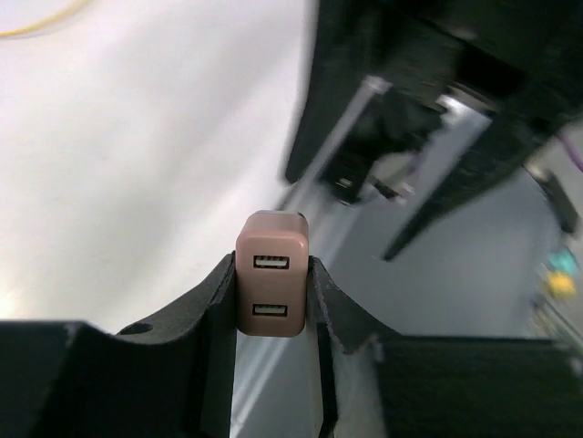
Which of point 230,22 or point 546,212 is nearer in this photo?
point 230,22

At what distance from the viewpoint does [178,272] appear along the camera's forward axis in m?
0.38

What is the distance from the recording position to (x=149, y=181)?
1.271ft

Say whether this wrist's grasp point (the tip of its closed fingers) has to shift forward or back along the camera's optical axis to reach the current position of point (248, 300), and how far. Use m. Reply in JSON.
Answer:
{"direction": "back", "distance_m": 0.054}

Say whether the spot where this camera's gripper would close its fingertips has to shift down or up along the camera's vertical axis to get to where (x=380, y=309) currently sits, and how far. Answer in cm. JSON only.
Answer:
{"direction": "down", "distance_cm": 10.5}

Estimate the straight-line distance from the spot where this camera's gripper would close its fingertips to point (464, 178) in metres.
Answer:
0.08

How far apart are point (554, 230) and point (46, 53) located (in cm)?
95.2

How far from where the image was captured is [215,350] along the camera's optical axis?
4.1 cm

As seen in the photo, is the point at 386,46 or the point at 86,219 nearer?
the point at 386,46

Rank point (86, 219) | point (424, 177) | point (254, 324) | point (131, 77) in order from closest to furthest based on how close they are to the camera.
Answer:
point (254, 324) < point (86, 219) < point (131, 77) < point (424, 177)

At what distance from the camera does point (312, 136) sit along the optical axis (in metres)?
0.17

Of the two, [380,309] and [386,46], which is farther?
[380,309]

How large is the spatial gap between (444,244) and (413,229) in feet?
1.59

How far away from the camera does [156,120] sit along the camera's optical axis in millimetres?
406

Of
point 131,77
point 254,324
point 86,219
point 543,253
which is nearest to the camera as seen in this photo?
point 254,324

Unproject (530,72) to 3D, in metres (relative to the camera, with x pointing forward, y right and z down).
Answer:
(0.110, 0.075, -0.047)

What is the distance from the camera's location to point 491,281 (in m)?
0.63

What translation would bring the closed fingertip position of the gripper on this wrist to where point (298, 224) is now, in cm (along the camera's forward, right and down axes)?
(-1.4, 0.9, -1.6)

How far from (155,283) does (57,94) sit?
218mm

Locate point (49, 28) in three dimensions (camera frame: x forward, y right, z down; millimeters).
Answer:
(373, -254, -203)

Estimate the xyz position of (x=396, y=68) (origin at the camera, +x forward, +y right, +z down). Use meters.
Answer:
(0.167, 0.050, -0.072)

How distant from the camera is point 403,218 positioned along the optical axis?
55.6 cm

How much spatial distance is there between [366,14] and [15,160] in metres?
0.35

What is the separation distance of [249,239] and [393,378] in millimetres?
94

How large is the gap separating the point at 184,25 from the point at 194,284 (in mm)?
326

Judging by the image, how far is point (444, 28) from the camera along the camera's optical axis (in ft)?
0.43

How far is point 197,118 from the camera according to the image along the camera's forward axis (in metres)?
0.43
